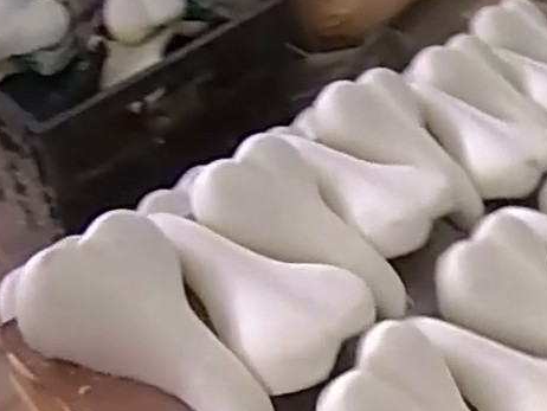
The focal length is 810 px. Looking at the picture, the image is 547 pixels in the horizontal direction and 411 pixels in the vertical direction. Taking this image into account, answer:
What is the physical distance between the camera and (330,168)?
96.9 centimetres

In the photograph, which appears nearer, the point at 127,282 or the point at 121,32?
the point at 127,282

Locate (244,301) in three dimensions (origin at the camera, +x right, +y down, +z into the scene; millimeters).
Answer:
(-27, 89, 757)

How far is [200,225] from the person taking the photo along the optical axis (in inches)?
33.55

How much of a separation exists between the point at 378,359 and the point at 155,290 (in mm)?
211

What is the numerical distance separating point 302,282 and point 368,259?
0.096m

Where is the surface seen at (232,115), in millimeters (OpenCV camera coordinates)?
(-86, -189, 1707)

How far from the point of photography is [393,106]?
106.3cm

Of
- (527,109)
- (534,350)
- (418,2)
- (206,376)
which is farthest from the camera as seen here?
(418,2)

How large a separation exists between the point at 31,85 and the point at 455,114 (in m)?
0.869

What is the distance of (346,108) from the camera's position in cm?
104.8

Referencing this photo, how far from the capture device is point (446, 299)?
868 millimetres

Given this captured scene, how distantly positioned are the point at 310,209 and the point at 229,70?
85.8 centimetres

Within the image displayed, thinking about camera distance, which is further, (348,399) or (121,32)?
(121,32)

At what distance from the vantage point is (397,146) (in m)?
1.023

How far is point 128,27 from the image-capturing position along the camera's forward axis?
5.281 ft

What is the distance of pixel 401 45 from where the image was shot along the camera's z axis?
198.9 cm

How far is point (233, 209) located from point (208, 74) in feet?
2.593

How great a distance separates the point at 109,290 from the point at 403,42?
144.4cm

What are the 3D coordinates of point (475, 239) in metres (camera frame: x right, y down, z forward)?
(0.226, 0.038, 0.903)

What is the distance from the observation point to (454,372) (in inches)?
30.13

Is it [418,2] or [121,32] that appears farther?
[418,2]

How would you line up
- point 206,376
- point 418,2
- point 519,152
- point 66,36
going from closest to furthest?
point 206,376
point 519,152
point 66,36
point 418,2
